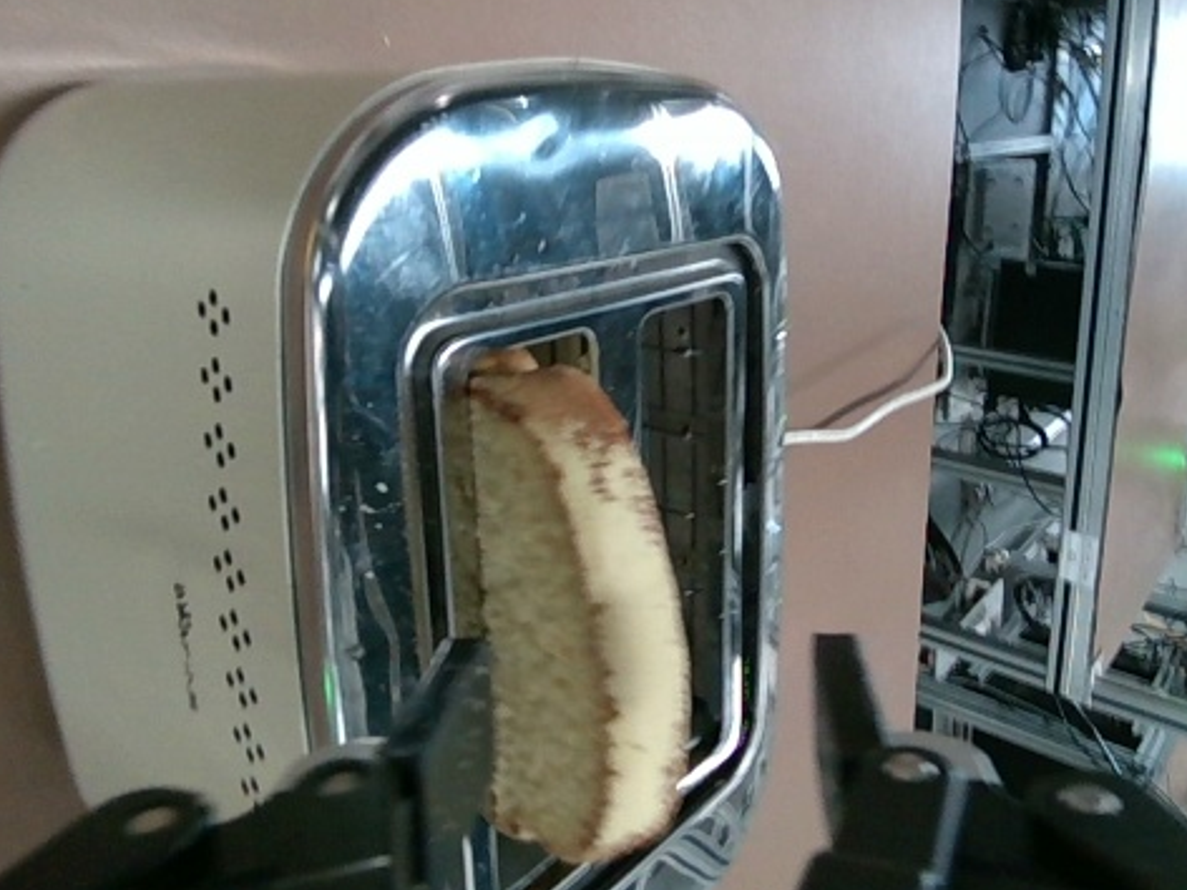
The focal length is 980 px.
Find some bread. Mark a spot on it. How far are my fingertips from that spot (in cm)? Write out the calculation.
Where the fingertips would meet: pixel (653, 680), depth: about 16.4 cm
Bread: pixel (567, 599), depth: about 17.6 cm
Forward = object depth - fingertip depth = 17.6 - 16.4 = 1.2 cm
Right of the fingertips: about -1.6 cm
Down from the fingertips: about -1.0 cm
Total distance = sqrt(forward^2 + right^2 + down^2) = sqrt(1.2^2 + (-1.6)^2 + (-1.0)^2) = 2.2 cm
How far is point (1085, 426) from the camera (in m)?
1.401
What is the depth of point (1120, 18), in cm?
125.9
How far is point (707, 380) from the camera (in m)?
0.271
